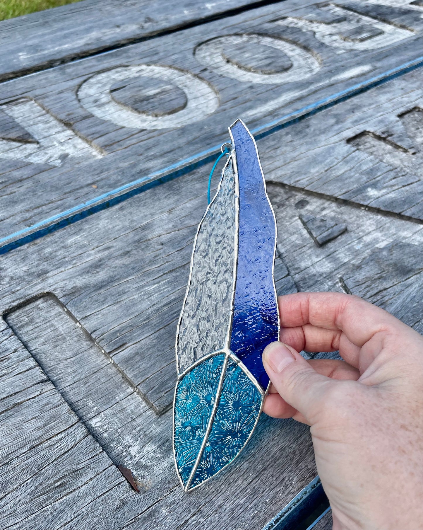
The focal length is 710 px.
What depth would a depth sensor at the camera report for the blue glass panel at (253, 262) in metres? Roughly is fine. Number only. 0.37
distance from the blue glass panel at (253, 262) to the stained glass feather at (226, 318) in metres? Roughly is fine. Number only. 0.03
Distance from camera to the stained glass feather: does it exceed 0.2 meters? yes
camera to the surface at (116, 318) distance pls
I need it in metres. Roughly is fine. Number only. 0.43
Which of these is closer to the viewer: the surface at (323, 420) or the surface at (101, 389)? surface at (323, 420)
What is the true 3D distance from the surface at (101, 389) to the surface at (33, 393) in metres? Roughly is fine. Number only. 0.04
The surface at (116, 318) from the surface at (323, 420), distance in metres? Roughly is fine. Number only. 0.16
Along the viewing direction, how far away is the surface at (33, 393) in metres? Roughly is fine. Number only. 0.39
